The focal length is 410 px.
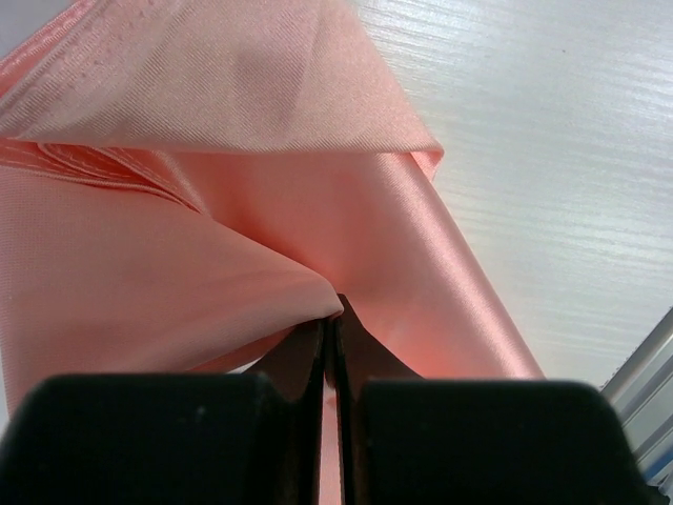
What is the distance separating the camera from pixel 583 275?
0.16 m

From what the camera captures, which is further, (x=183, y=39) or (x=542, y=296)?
(x=542, y=296)

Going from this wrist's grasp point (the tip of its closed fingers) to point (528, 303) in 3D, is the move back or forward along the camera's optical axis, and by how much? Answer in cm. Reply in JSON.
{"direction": "forward", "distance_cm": 2.0}

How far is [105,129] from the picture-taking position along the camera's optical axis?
108 millimetres

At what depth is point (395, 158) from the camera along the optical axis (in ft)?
0.42

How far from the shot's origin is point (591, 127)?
131 millimetres

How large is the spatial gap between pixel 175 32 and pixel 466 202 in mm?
102

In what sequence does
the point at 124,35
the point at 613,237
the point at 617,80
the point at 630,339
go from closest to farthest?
1. the point at 124,35
2. the point at 617,80
3. the point at 613,237
4. the point at 630,339

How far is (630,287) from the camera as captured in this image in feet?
0.55

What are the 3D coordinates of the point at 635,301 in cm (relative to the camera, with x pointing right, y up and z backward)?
(12.5, -2.0, -17.2)

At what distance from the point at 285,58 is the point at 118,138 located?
0.05 meters

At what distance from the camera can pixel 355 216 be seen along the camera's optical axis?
5.33 inches

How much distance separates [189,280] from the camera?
0.13 meters

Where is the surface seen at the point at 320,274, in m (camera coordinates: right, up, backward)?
(-0.006, -0.007, -0.144)

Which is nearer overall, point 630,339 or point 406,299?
point 406,299

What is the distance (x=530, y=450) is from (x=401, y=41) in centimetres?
11.2

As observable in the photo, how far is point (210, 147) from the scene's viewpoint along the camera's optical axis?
0.381ft

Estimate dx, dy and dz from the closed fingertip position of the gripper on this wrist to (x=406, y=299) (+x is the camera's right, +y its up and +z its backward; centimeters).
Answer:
(2.9, 0.2, -0.5)

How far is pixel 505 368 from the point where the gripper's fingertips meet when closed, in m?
0.08

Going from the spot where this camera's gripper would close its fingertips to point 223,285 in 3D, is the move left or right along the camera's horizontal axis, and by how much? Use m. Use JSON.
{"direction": "left", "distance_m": 0.031}

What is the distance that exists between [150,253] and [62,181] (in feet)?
0.11

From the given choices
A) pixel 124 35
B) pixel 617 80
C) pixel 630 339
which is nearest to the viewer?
pixel 124 35

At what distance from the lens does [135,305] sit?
126 millimetres

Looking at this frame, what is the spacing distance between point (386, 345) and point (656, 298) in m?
0.12

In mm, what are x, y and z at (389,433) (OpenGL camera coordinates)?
(4, -14, -32)

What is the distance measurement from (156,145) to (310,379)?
0.08 metres

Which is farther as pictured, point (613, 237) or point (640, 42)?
point (613, 237)
